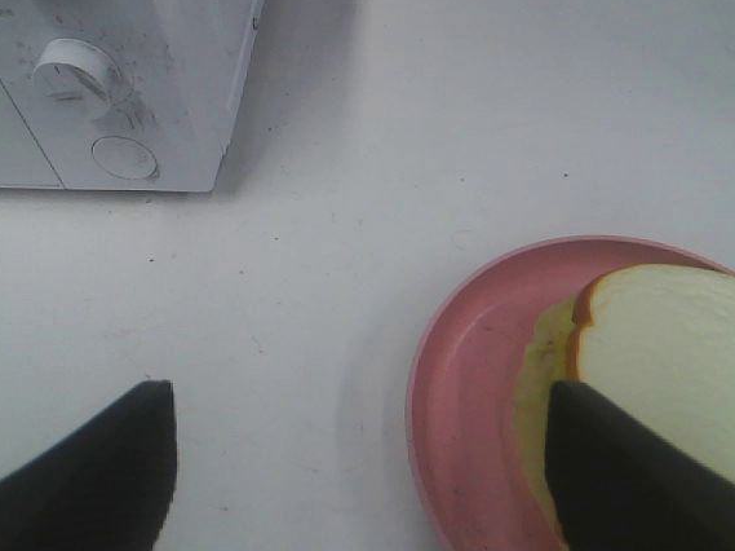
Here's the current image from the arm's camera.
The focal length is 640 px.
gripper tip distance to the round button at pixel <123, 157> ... 301mm.
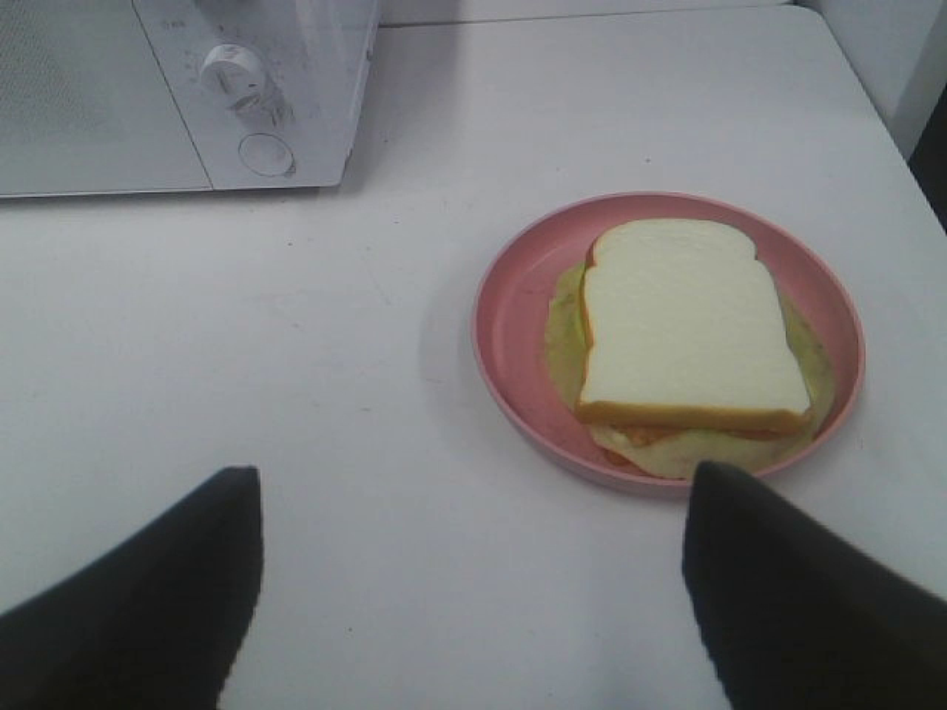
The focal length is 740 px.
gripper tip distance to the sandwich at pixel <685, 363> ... 269mm.
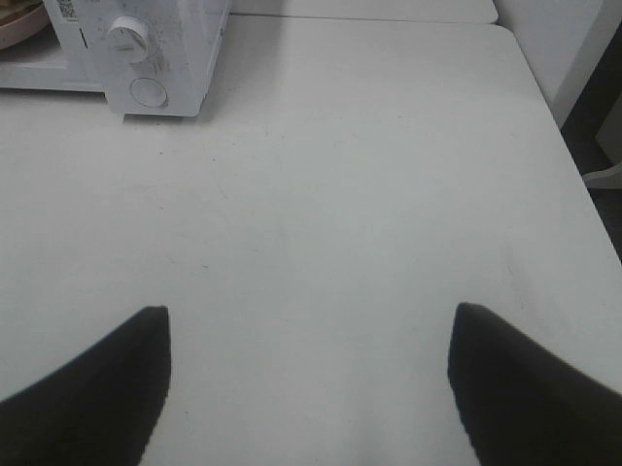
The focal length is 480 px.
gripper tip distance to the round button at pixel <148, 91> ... 438mm.
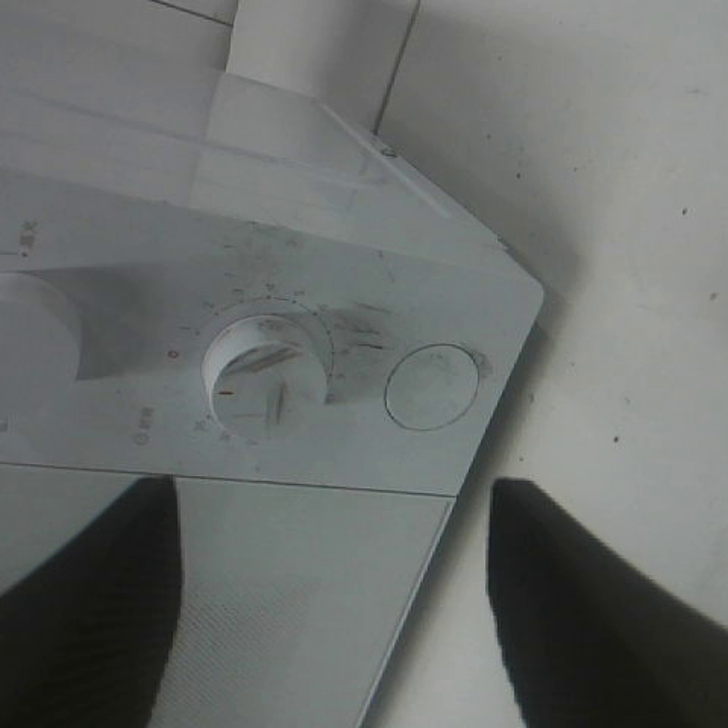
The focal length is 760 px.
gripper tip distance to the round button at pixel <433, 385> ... 151mm.
